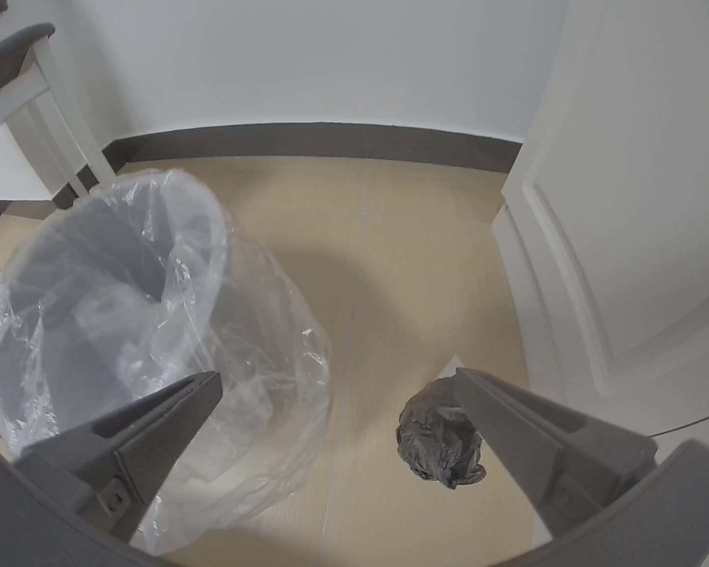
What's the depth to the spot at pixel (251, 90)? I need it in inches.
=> 17.4 in
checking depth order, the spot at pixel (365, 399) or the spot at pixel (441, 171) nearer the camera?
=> The spot at pixel (365, 399)
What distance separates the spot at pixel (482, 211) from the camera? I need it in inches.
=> 19.6 in
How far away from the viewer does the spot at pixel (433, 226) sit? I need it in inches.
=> 18.6 in
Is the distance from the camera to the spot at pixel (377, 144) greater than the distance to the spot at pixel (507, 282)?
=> Yes
